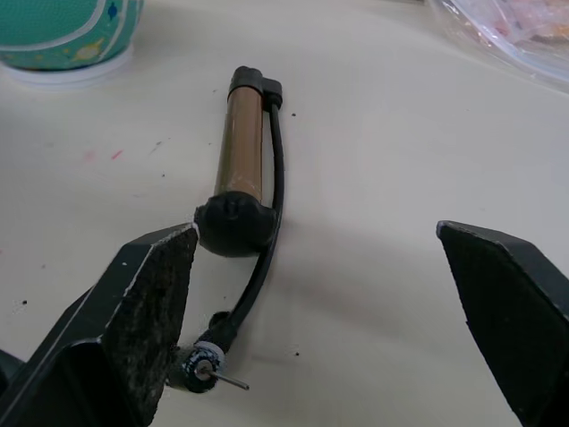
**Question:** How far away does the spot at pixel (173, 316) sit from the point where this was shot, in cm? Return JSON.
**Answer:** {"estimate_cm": 8.2}

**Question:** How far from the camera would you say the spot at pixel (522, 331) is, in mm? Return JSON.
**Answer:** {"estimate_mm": 66}

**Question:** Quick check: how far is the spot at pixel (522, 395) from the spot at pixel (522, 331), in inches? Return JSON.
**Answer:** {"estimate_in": 0.5}

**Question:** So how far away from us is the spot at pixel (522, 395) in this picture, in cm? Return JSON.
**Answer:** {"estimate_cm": 6.7}

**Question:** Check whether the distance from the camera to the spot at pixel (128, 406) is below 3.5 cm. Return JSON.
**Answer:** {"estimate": false}

